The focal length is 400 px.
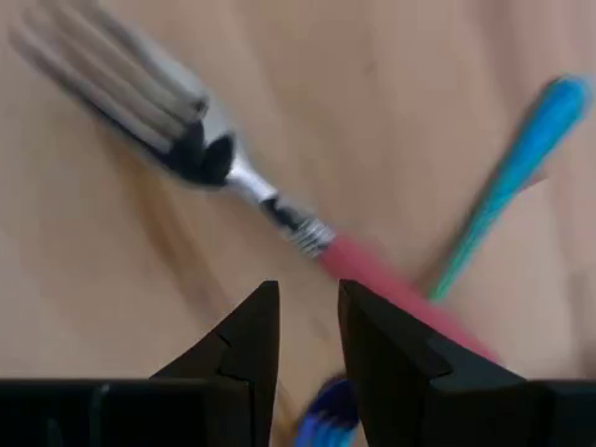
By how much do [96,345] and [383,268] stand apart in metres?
0.103

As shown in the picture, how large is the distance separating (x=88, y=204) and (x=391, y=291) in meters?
0.107

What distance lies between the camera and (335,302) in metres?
0.150

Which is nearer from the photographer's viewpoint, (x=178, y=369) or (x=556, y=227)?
(x=178, y=369)

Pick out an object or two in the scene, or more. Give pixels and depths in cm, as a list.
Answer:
- red-handled fork [253, 188]: 12.9 cm
- blue-handled fork [508, 167]: 16.0 cm

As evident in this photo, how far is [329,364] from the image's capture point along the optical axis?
156 mm

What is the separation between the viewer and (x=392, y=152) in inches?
5.68

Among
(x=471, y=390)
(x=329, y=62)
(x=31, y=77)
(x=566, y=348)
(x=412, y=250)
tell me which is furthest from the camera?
(x=566, y=348)

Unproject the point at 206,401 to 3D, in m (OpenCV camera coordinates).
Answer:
(-0.008, 0.015, 0.034)

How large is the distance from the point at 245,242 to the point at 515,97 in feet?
0.377

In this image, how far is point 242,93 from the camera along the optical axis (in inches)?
4.90

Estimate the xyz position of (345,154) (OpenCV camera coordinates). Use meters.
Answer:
(0.016, -0.024, 0.139)

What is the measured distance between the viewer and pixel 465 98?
148 mm

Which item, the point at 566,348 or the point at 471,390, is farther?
the point at 566,348

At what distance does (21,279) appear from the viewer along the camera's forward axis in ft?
0.382

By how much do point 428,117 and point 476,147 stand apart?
0.078ft

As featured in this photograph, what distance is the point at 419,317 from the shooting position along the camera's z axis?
0.155 meters

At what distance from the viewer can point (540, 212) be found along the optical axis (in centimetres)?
17.0
